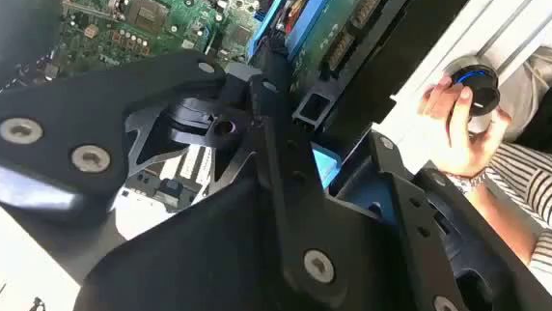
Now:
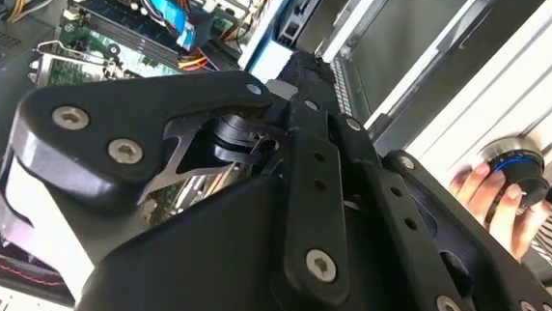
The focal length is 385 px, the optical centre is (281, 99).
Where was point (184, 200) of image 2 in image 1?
hidden
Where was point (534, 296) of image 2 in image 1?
on the gripper
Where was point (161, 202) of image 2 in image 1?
hidden
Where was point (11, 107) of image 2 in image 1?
[41, 16]
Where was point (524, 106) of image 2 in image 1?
[479, 26]
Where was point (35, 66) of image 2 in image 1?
out of view
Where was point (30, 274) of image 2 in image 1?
hidden
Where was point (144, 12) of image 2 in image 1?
out of view
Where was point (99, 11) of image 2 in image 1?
out of view
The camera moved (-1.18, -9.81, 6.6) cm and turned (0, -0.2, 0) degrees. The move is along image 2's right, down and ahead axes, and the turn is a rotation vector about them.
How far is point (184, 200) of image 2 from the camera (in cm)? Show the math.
In image 1: hidden, so can't triangulate
Depth by eye: about 36.7 cm
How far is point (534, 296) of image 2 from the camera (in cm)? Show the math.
In image 1: it moves with the camera, so can't triangulate
Depth by eye: about 8.4 cm
